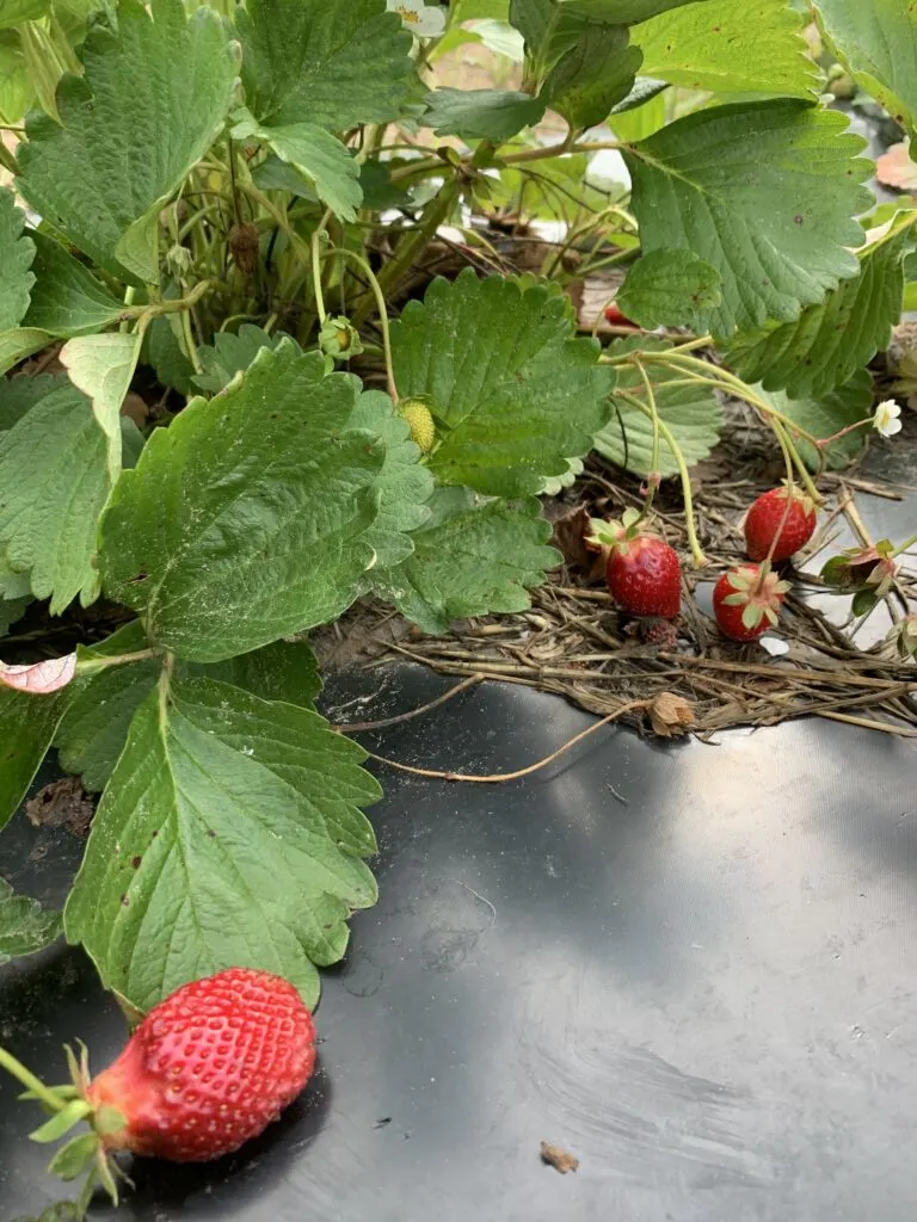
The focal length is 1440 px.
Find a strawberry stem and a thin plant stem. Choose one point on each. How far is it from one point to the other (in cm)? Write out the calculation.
Strawberry stem: at (681, 473), depth ~ 42.2 cm
Thin plant stem: at (519, 771), depth ~ 34.6 cm
Difference in the image plane ~ 9.4 cm
Depth difference = 42.2 - 34.6 = 7.6 cm
Straight-line distance = sqrt(difference in the image plane**2 + depth difference**2) = sqrt(9.4**2 + 7.6**2) = 12.1 cm
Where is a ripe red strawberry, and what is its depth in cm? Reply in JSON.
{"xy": [209, 1068], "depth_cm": 26.3}
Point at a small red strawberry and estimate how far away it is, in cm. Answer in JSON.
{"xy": [641, 568], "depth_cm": 38.0}
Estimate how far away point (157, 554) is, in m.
0.304
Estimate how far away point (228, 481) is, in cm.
30.3
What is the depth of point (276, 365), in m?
0.299
